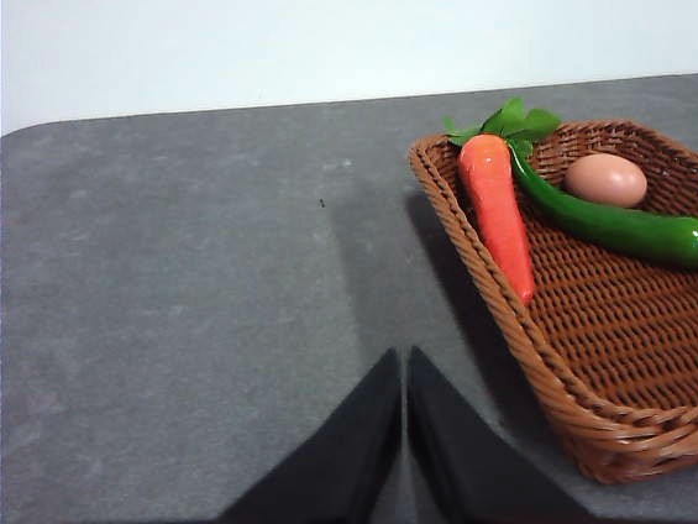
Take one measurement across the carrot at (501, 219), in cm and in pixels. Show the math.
True size ≈ 2.9 cm
Edge pixels: (479, 224), (521, 215)
Apparent size = sqrt((521 - 479)^2 + (224 - 215)^2) = 43 px
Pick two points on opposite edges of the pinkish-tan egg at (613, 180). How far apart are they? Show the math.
True size ≈ 5.8 cm
Edge pixels: (568, 169), (647, 189)
Apparent size = sqrt((647 - 568)^2 + (189 - 169)^2) = 81 px
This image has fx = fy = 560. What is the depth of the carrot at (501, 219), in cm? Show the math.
Distance from the camera = focal length * true size / apparent size = 560 * 2.9 / 43 = 37.8 cm
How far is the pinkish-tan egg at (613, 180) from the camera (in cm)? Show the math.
Distance from the camera = focal length * true size / apparent size = 560 * 5.8 / 81 = 40.1 cm
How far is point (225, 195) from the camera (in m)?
0.50
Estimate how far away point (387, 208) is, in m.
0.47
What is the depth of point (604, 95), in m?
0.73
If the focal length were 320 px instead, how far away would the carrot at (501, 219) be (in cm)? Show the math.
Distance from the camera = focal length * true size / apparent size = 320 * 2.9 / 43 = 21.6 cm
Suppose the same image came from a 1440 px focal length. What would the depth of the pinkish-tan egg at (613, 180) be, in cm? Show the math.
Distance from the camera = focal length * true size / apparent size = 1440 * 5.8 / 81 = 103.1 cm
